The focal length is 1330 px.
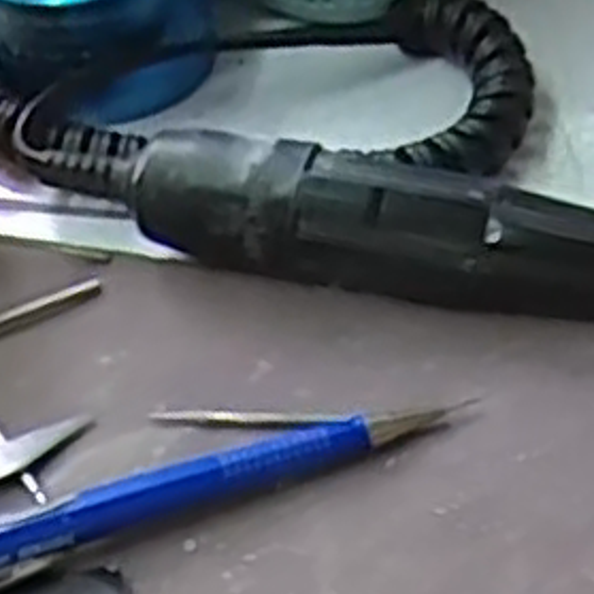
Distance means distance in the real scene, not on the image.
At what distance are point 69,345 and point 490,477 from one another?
9.3 cm

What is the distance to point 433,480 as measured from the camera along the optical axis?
247 mm

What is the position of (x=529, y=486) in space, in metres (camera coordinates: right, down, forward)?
(0.043, 0.035, 0.244)

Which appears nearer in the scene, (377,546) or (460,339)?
(377,546)

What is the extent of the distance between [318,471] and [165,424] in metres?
0.034

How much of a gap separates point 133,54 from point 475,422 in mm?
133

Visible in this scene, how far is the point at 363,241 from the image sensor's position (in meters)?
0.269

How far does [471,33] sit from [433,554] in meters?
0.143

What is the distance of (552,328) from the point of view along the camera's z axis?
27.1cm

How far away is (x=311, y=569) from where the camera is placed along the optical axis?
0.234m

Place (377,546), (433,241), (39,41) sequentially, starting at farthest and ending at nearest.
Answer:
(39,41), (433,241), (377,546)

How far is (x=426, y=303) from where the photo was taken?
0.276 meters

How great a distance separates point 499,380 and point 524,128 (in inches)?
3.02

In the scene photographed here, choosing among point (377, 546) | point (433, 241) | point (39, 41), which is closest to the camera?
point (377, 546)

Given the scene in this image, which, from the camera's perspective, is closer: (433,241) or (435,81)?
(433,241)

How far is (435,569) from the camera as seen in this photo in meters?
0.233

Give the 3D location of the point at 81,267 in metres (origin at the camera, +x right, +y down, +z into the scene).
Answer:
(-0.047, -0.006, 0.292)

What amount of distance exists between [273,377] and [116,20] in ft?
0.348

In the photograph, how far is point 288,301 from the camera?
0.926ft

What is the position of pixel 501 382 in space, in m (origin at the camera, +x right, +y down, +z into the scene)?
(0.040, 0.017, 0.260)

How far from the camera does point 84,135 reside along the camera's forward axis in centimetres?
31.5

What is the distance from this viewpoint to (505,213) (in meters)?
0.263

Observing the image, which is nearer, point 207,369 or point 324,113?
point 207,369
